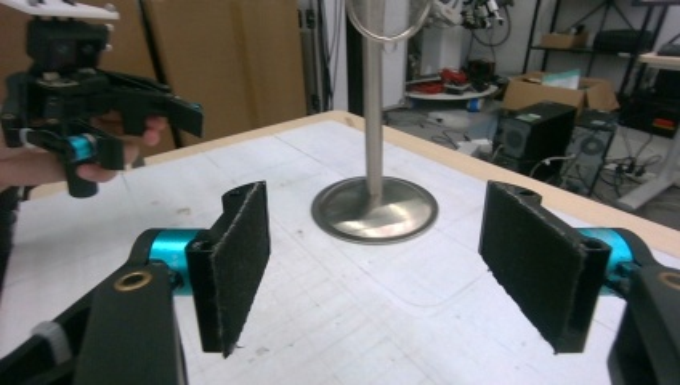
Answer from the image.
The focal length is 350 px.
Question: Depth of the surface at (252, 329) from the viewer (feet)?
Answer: 0.9 feet

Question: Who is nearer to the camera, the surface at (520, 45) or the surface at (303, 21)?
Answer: the surface at (303, 21)

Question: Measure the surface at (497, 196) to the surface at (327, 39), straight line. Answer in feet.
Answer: 4.8 feet

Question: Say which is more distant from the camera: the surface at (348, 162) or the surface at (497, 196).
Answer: the surface at (348, 162)

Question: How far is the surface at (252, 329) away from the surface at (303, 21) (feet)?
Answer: 7.4 feet

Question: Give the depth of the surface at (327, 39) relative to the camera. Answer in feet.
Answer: 4.7 feet

